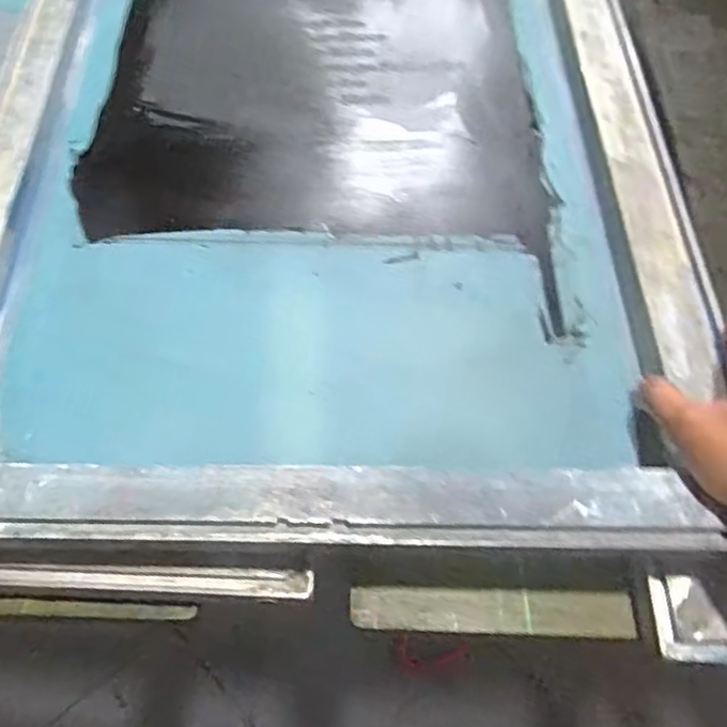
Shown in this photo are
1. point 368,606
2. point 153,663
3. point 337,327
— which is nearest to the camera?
point 368,606

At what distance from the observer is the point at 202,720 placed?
1.22 m

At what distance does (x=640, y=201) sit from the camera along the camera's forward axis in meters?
0.47

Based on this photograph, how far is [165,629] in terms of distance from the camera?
1.27 metres

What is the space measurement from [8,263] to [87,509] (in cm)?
20.3

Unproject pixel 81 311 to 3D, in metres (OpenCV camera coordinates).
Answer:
(-0.184, -0.034, 0.434)

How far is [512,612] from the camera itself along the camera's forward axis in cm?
40.3

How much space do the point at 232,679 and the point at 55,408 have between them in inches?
39.94

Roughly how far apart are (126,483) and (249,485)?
65 mm

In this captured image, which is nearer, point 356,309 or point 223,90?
point 356,309

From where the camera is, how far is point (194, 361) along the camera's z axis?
425 mm

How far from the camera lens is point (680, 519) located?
358mm

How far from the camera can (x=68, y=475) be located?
0.35m

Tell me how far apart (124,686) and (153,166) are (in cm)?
106.1

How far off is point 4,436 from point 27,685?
1026 mm

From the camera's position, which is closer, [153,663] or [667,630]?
[667,630]

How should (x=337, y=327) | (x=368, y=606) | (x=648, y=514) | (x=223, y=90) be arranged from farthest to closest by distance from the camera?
1. (x=223, y=90)
2. (x=337, y=327)
3. (x=368, y=606)
4. (x=648, y=514)

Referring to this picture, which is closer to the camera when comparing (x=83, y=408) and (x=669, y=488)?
(x=669, y=488)

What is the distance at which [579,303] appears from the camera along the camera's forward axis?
0.45m

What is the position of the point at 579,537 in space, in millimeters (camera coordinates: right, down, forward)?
(106, 86, 355)

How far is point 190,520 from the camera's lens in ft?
1.13

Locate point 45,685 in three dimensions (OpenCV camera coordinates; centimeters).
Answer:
(-56.7, 57.3, 118.8)

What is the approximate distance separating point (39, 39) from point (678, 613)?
23.85 inches
